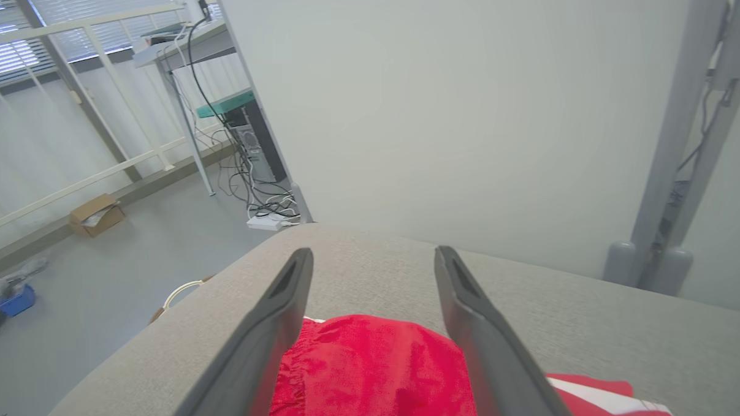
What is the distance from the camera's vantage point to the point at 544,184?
0.51 m

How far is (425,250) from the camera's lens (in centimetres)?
44.2

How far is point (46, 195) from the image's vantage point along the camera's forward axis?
4.713 feet

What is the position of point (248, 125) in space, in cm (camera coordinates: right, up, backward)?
(-51.6, 34.9, -125.4)

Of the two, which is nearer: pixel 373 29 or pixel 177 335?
pixel 177 335

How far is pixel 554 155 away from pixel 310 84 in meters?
0.53

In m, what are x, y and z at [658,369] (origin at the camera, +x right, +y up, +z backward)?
(0.237, -0.134, -0.237)

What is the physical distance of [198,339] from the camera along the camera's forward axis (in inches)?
14.53

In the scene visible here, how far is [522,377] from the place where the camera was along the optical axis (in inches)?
2.50

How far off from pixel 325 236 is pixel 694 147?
21.31 inches

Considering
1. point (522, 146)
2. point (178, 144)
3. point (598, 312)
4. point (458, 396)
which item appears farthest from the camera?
point (178, 144)

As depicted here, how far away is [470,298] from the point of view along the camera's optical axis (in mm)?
85

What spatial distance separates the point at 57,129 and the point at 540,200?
212.6 centimetres

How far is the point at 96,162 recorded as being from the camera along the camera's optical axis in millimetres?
1576

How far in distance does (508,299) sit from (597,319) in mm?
83

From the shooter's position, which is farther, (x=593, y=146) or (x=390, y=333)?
(x=593, y=146)

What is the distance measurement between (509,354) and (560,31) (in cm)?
46.9

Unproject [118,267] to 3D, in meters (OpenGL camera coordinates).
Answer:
(-1.032, -0.244, -1.191)

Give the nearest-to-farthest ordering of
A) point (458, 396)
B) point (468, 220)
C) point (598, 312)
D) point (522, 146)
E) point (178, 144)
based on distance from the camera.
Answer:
point (458, 396) < point (598, 312) < point (522, 146) < point (468, 220) < point (178, 144)

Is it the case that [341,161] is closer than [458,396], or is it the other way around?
[458,396]

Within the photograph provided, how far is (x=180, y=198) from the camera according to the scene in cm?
162.8

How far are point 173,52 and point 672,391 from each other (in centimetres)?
129.2

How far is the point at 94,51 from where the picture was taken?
145.1cm
